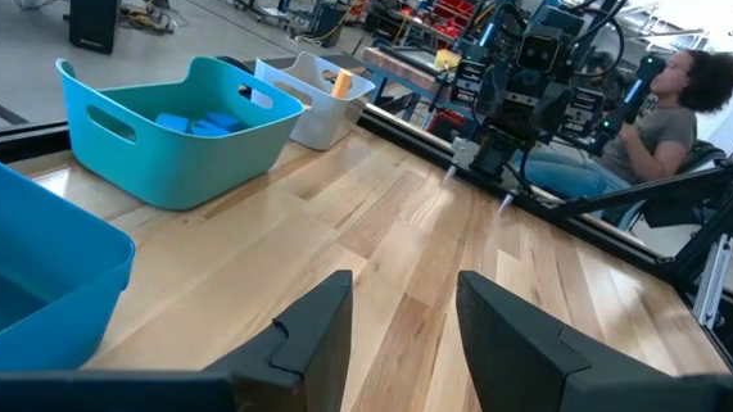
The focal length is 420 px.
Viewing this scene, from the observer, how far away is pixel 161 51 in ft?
10.36

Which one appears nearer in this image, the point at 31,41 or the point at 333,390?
the point at 333,390

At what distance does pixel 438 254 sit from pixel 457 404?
19.5 centimetres

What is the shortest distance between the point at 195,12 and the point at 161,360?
5164mm

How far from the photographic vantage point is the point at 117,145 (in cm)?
31.5

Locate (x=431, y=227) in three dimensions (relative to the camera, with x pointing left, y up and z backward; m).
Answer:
(-0.080, -0.027, -0.509)

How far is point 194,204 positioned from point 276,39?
4951mm

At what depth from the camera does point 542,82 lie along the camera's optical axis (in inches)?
21.34

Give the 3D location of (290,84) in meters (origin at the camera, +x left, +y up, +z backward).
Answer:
(0.098, 0.158, -0.546)

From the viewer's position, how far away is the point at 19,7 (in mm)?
2806

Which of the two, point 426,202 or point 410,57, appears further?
point 410,57

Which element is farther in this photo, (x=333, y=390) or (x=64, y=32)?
(x=64, y=32)

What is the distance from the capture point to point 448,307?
0.38 m

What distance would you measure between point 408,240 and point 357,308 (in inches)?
5.71

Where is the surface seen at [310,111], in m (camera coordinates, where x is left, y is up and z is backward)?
(0.074, 0.124, -0.551)

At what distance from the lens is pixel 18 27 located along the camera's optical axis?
256.4 cm

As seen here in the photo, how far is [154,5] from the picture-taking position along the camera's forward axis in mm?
3659

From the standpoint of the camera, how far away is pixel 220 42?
3.96 meters

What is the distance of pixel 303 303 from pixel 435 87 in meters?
1.68

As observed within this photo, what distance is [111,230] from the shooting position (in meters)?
0.21

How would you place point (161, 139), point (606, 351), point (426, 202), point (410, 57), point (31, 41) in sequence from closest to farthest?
point (606, 351) < point (161, 139) < point (426, 202) < point (410, 57) < point (31, 41)

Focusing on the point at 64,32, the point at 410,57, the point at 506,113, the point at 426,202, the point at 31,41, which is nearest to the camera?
the point at 426,202

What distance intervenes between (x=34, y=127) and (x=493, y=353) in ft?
1.33
